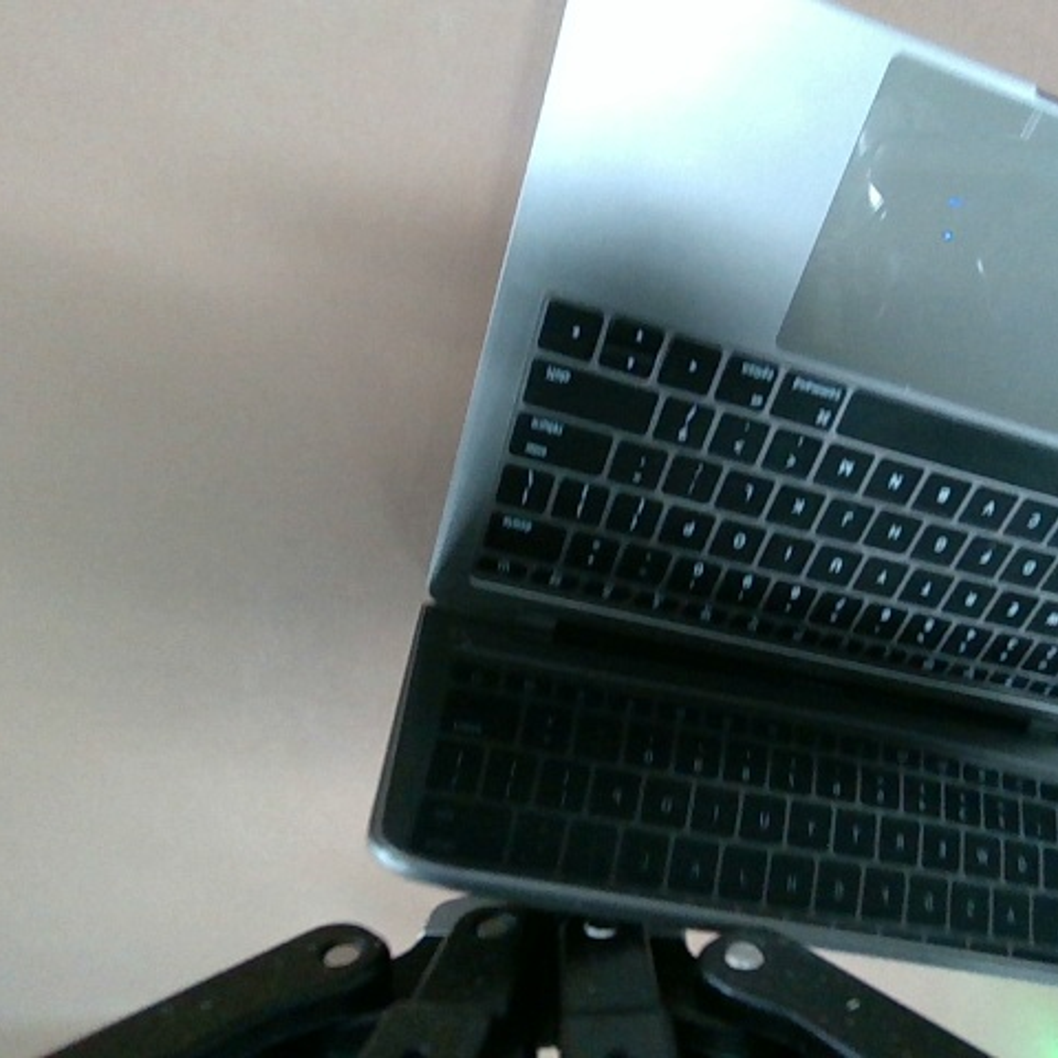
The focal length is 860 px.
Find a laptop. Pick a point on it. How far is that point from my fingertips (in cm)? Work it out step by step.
Where the fingertips would meet: pixel (568, 861), depth ≈ 16.4 cm
Laptop: pixel (891, 430), depth ≈ 27.8 cm
Ahead = object depth - fingertip depth = 27.8 - 16.4 = 11.4 cm
Right of the fingertips ≈ 9.8 cm
Down from the fingertips ≈ -9.7 cm
Total distance = √(ahead² + right² + down²) = √(11.4² + 9.8² + (-9.7)²) = 17.9 cm
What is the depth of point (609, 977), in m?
0.105
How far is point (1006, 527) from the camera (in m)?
0.301
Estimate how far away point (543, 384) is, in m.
0.263
